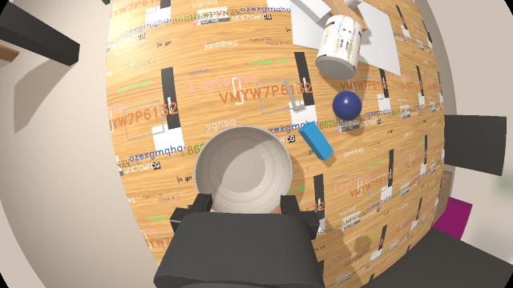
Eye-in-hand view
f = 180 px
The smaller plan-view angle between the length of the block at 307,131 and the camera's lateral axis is 49°.
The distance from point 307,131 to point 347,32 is 7.4 inches.
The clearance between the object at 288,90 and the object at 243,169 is 2.7 inches.
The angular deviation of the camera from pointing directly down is 13°.
